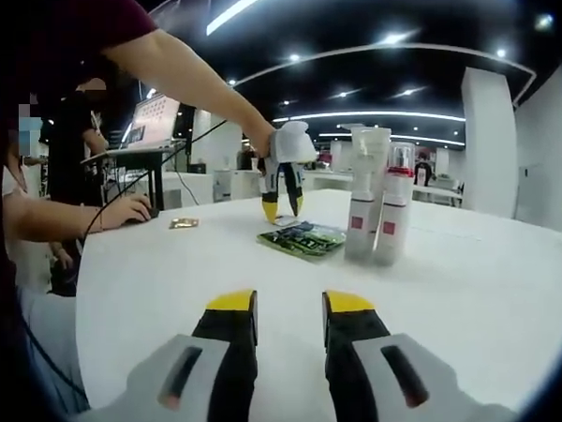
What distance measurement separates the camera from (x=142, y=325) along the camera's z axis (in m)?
0.12

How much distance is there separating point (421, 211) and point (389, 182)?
54.1 centimetres

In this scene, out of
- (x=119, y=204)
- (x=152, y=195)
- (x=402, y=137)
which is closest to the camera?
(x=119, y=204)

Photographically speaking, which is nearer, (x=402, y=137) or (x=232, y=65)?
(x=232, y=65)

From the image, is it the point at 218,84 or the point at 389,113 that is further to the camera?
the point at 389,113

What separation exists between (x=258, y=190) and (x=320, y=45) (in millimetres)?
2871

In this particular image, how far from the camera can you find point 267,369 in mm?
99

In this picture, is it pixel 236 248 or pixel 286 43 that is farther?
pixel 286 43

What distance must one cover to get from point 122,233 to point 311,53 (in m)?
3.37

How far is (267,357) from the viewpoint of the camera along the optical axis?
110mm

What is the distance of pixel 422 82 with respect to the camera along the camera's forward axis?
233.2cm

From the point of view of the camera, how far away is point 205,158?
441.0cm

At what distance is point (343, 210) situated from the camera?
1.935 feet

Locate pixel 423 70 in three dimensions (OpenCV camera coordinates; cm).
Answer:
(233.2, -230.9, 198.2)

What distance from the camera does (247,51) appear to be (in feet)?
8.02

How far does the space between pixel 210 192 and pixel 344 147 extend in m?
4.55

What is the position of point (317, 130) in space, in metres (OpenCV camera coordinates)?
(1.103, -2.418, 5.562)

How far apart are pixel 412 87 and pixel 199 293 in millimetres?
4357

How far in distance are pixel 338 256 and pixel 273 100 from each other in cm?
529.9

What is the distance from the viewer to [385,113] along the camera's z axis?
3958mm

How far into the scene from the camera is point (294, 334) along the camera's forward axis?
135 millimetres

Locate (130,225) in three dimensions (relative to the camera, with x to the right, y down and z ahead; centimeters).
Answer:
(-33.6, 3.5, 34.8)

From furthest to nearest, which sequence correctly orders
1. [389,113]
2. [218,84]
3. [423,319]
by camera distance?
[389,113], [218,84], [423,319]
